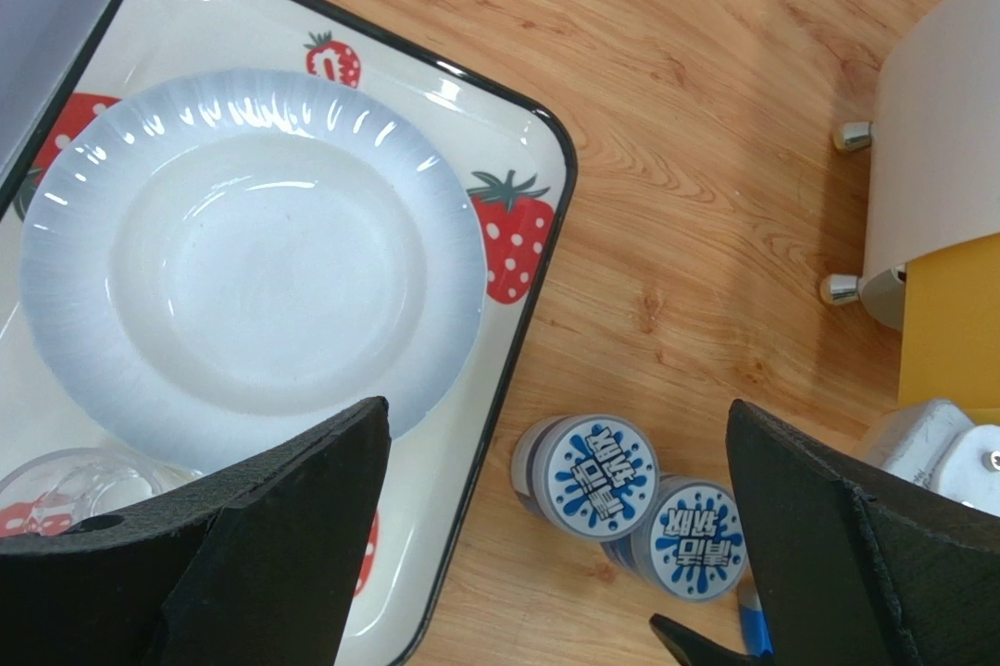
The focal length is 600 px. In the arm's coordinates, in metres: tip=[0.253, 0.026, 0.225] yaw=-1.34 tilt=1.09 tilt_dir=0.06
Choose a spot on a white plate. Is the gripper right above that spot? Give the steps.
White plate: pixel (251, 264)
Spot straight below the gripper: (446, 434)
Error right in the picture ≈ -0.109 m
Error up in the picture ≈ 0.087 m
Picture right, in the arm's axes = (cos(yaw), sin(yaw)) = (cos(-1.34), sin(-1.34)) = (0.229, -0.973)
Picture up, in the arm's axes = (-sin(yaw), cos(yaw)) = (0.973, 0.229)
Move = error right · picture right + error up · picture up = -0.109 · (0.229, -0.973) + 0.087 · (0.973, 0.229) = (0.060, 0.126) m
Target = tip + move = (0.253, 0.026) + (0.060, 0.126) = (0.313, 0.152) m
Distance to move = √(0.060² + 0.126²) = 0.140 m
Lined up (within 0.02 m)? 0.140 ≥ 0.02, so no
